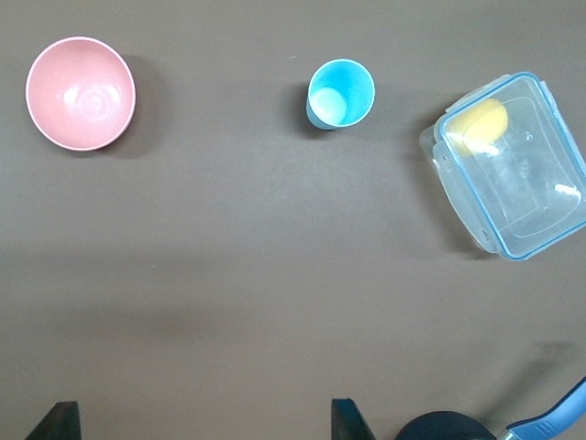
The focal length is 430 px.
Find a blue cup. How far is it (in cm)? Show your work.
Position in the image: (341, 87)
Opposite edges: (341, 59), (341, 127)
Span in pixels = 127 - 59 = 68 px
True span ~ 8.9 cm
Depth = focal length * true span / span in pixels = 430 * 8.9 / 68 = 56.3 cm
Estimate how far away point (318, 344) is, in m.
0.60
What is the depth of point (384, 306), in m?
0.60
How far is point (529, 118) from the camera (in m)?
0.52
